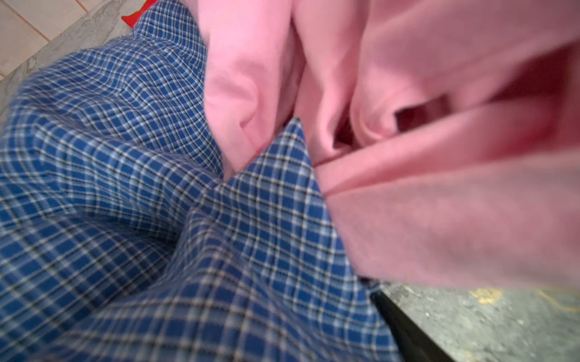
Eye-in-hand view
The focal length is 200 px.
Q: distance camera the check fabric seen at (125, 188)
A: about 79 mm
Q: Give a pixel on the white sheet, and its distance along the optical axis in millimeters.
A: not in view
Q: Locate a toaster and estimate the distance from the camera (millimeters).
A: not in frame
